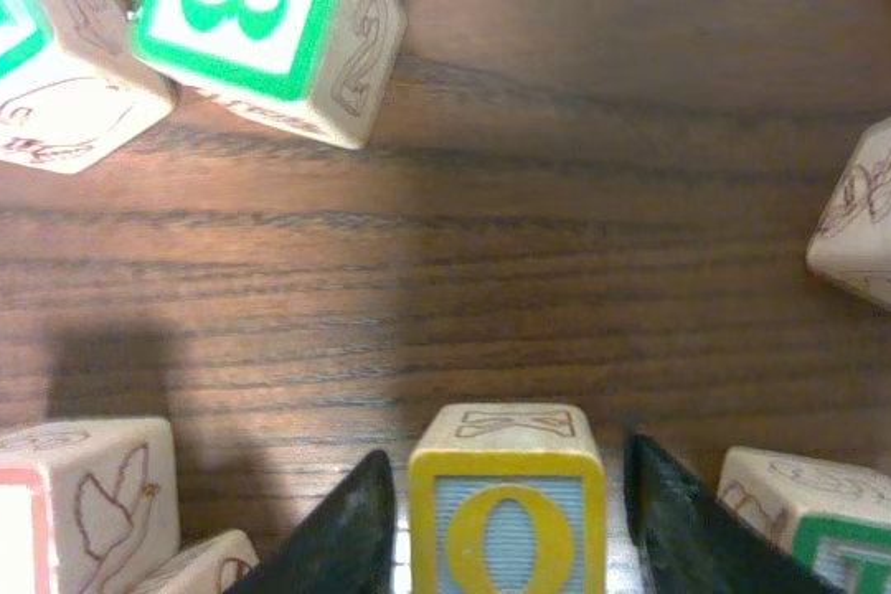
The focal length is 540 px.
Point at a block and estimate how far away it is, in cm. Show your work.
Pixel: (507, 469)
Opposite edges: (411, 498), (604, 498)
Apparent size = 604 - 411 = 193 px
True size ≈ 2.9 cm
Depth = focal length · true size / apparent size = 540 · 2.9 / 193 = 8.1 cm
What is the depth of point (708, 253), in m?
0.107
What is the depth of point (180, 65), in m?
0.083
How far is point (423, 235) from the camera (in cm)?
11.1
